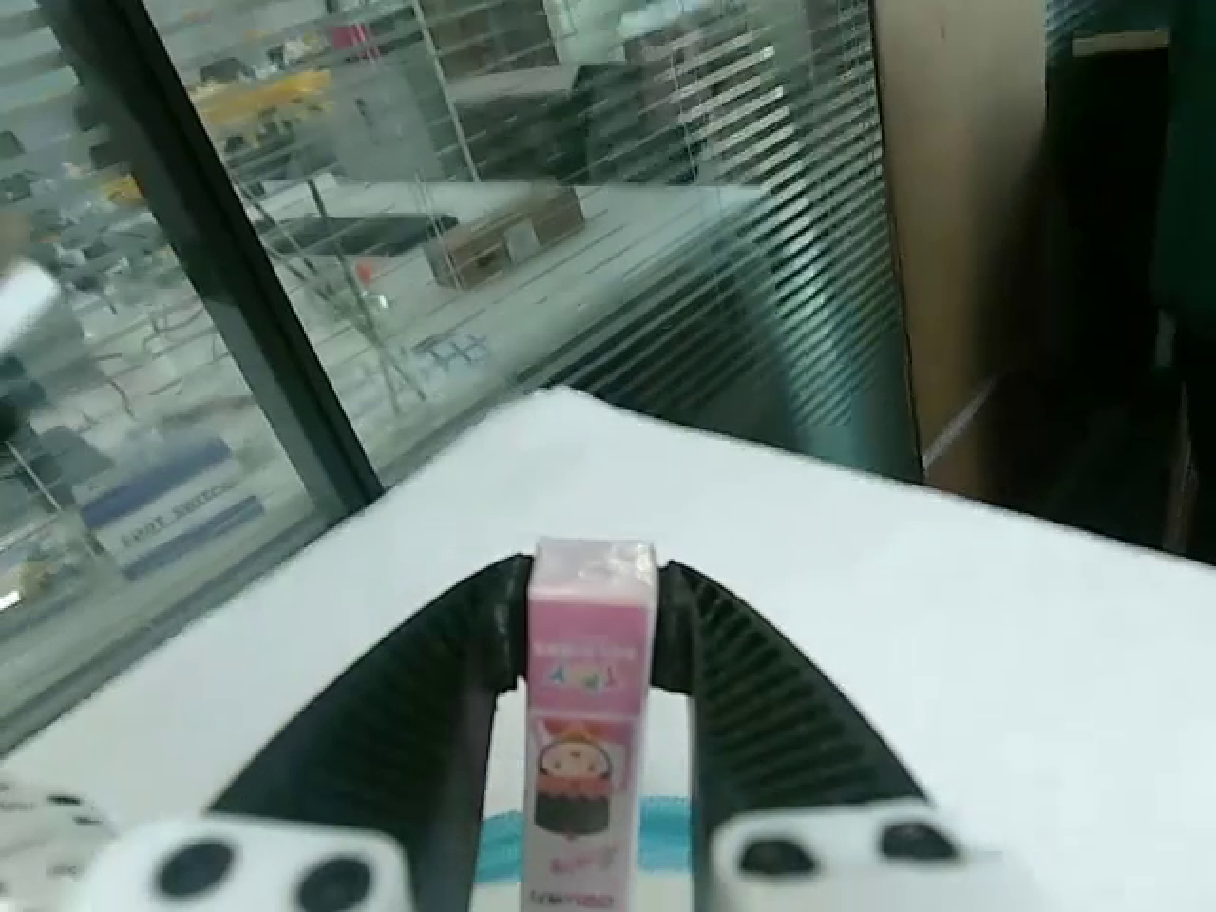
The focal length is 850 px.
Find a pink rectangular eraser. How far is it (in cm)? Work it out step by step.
Pixel: (582, 722)
Edges: (526, 724), (642, 728)
Apparent size = √((642 - 526)² + (728 - 724)²) = 116 px
Physical size ≈ 1.7 cm
Depth = focal length · physical size / apparent size = 850 · 1.7 / 116 = 12.5 cm
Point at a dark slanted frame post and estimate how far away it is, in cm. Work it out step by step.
Pixel: (208, 249)
Edges: (182, 264), (251, 227)
Apparent size = √((251 - 182)² + (264 - 227)²) = 78 px
Physical size ≈ 5.6 cm
Depth = focal length · physical size / apparent size = 850 · 5.6 / 78 = 61.0 cm
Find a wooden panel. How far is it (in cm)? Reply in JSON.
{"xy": [958, 208], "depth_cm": 126.5}
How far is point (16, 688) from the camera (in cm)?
62.3
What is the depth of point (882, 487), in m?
0.54
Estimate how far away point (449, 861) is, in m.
0.09
